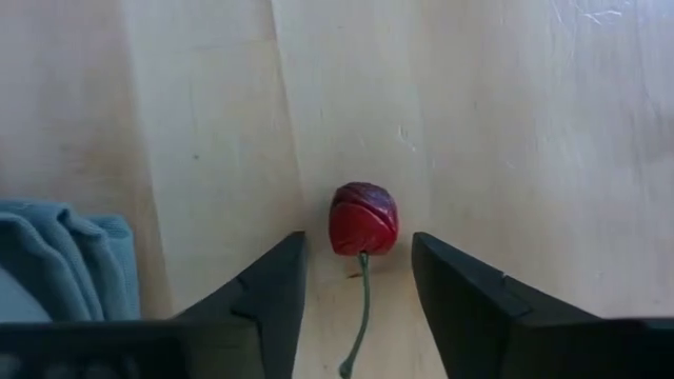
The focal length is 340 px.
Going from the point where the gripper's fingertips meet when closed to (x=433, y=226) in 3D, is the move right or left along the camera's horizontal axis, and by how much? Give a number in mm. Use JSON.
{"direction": "right", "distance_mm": 21}

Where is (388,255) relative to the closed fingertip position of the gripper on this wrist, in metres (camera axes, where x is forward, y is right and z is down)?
(0.001, 0.006, 0.003)

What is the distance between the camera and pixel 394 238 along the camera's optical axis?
0.097 meters

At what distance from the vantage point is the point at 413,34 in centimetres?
11.1

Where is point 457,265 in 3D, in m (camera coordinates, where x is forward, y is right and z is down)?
(0.080, 0.028, 0.018)

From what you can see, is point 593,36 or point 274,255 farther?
point 593,36

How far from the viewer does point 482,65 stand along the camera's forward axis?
0.113 meters

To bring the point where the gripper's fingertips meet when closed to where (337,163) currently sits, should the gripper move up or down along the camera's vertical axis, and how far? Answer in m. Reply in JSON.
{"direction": "up", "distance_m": 0.026}

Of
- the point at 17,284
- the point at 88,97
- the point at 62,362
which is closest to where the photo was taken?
the point at 62,362

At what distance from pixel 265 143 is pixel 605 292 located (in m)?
0.124

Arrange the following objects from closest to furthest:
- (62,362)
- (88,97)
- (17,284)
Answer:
(62,362) → (17,284) → (88,97)

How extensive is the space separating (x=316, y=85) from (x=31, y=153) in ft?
0.290

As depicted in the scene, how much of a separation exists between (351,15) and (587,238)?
108 millimetres

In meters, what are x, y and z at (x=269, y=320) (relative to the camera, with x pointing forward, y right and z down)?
(0.062, -0.012, 0.024)

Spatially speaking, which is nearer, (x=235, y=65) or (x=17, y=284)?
(x=17, y=284)

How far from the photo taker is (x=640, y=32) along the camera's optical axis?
4.60 inches

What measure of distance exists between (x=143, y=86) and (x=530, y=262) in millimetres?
136

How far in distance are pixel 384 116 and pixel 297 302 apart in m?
0.062

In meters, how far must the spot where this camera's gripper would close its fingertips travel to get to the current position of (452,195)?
0.032

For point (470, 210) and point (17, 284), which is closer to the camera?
point (17, 284)

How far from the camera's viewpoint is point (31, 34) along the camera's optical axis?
0.102 meters

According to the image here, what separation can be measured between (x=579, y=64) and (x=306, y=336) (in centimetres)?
12.8

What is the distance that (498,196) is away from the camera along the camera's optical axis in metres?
0.113

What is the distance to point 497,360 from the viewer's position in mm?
63

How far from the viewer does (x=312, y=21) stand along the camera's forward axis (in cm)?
10.9

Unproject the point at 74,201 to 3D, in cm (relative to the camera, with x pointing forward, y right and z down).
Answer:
(10.3, -7.9, 0.4)

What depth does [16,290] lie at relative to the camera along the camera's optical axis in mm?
77
